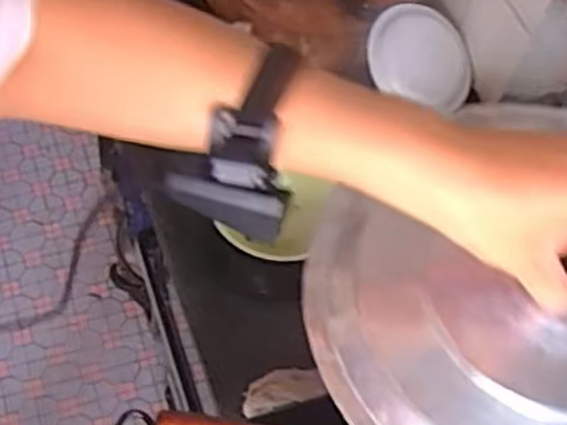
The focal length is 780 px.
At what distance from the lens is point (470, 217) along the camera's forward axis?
41.6 cm

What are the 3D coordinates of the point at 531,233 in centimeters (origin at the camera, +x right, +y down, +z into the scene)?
(12.8, 1.2, 42.2)

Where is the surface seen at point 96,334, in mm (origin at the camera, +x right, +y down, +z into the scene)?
(-386, 253, 1575)

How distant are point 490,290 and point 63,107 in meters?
0.277

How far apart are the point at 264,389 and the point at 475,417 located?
12.85 inches

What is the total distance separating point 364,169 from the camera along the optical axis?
41.4 centimetres

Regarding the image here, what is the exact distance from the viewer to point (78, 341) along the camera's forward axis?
156.1cm

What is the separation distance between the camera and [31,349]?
153.8 centimetres

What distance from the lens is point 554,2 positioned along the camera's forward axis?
92.0 centimetres

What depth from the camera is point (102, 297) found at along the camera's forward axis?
1.616 m

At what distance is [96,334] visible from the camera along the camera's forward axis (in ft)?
5.167

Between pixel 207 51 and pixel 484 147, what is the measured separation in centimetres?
15.0

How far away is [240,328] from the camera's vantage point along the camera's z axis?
0.857 m

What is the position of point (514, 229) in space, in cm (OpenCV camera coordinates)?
(11.8, 1.0, 42.0)

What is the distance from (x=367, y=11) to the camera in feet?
3.304

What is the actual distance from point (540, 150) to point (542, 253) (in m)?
0.055
